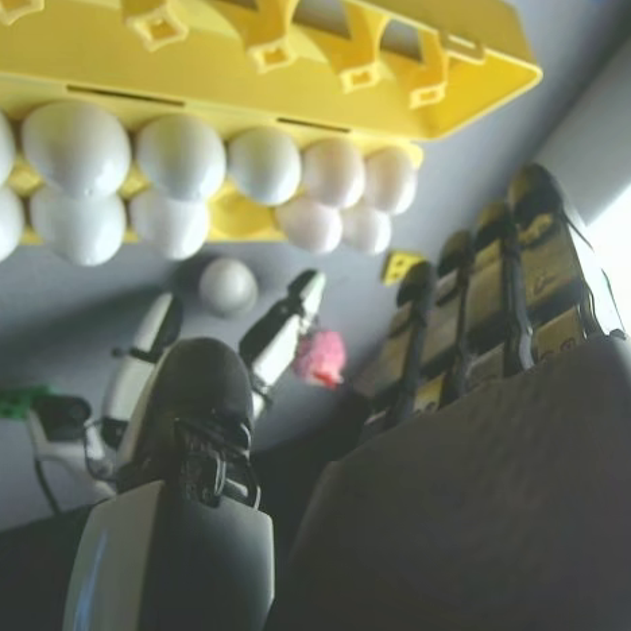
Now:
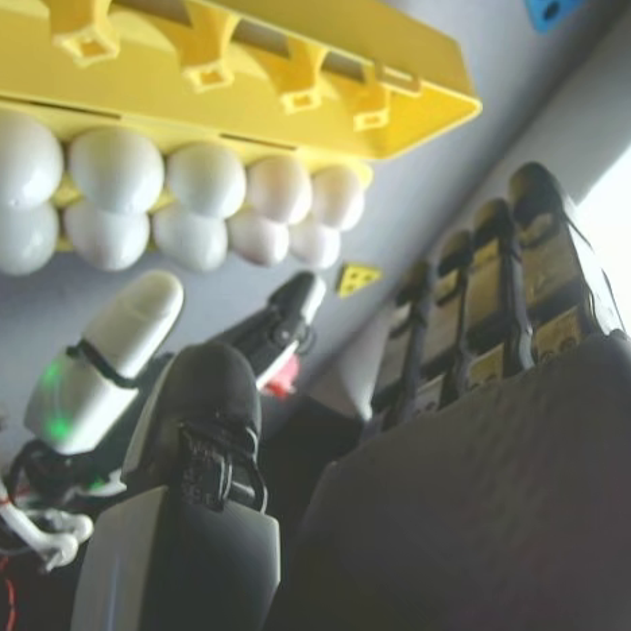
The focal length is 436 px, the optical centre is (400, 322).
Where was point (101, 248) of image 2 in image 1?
[167, 237]
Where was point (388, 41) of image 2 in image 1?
[450, 8]
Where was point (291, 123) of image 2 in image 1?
[346, 105]
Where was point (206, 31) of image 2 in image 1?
[271, 8]
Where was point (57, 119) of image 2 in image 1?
[125, 108]
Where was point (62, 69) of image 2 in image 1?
[129, 57]
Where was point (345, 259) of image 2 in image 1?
[392, 246]
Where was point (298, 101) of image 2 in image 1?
[357, 78]
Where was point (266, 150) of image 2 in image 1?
[320, 133]
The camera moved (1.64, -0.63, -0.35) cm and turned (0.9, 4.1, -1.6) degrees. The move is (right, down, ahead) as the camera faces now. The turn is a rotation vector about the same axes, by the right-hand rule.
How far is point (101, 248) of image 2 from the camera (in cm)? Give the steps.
In image 1: (167, 237)
Lens distortion: small
With the camera's turn undone = (167, 237) rotated by (-0.9, -4.1, 1.6) degrees = (129, 233)
Parallax in x = 129 - 101 = 28 px
Pixels from centre = 129 - 400 = -271 px
Depth = (focal length * move right - pixels from centre * move ahead) / parallax = (436 * 1.64 - (-271) * (-0.35)) / 28 = (715.04 - 94.85) / 28 = 620.19 / 28 = 22.1 cm
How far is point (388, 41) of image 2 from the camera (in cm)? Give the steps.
In image 1: (450, 8)
Lens distortion: small
With the camera's turn undone = (450, 8) rotated by (-0.9, -4.1, 1.6) degrees = (427, 21)
Parallax in x = 427 - 388 = 39 px
Pixels from centre = 427 - 400 = 27 px
Depth = (focal length * move right - pixels from centre * move ahead) / parallax = (436 * 1.64 - 27 * (-0.35)) / 39 = (715.04 - (-9.45)) / 39 = 724.49 / 39 = 18.6 cm
